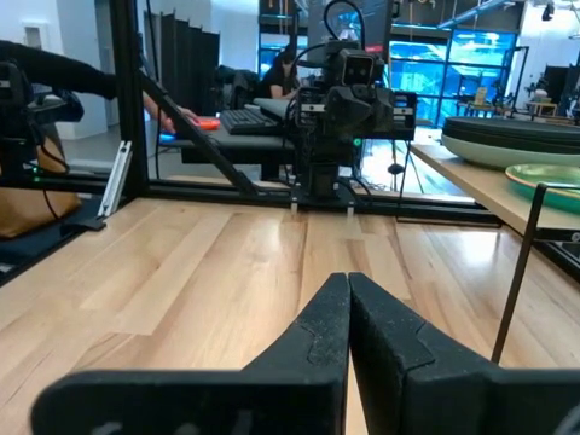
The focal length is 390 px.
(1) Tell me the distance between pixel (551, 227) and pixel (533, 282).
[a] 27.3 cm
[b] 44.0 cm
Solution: a
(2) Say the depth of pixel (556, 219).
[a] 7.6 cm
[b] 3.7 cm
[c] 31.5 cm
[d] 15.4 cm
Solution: c
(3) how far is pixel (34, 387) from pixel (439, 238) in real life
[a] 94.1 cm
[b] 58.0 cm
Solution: b
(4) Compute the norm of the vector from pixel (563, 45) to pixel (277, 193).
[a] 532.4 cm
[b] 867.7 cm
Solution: a
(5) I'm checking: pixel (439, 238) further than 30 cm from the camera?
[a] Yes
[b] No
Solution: a
